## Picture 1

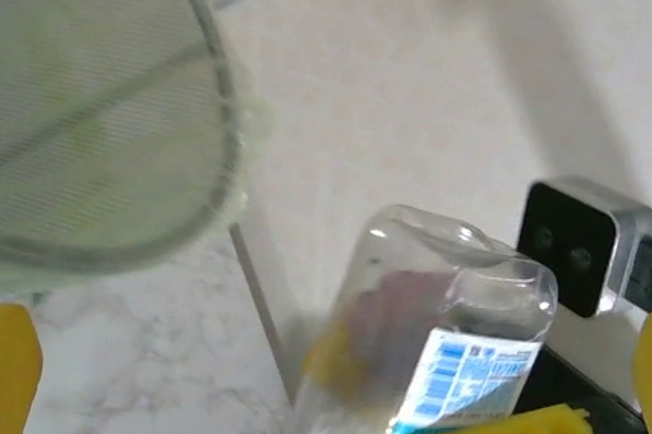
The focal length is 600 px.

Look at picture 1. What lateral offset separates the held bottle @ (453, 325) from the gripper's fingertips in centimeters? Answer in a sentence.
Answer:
For the fingers to line up with the held bottle @ (453, 325), the hand should shift 3.3 cm to the right.
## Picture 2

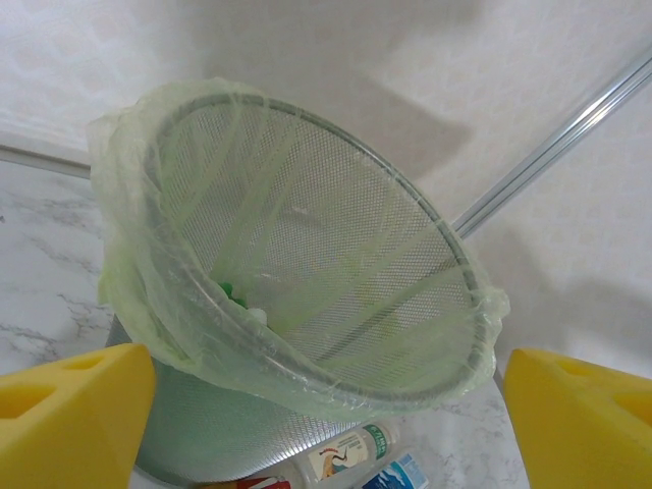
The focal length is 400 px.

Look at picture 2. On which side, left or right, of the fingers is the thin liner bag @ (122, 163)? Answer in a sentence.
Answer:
To reach the thin liner bag @ (122, 163), the hand has to go left.
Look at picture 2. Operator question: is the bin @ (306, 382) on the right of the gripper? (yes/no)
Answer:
no
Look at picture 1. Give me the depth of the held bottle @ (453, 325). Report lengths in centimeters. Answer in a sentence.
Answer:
Judging by eye, the held bottle @ (453, 325) is 16.6 cm from the camera.
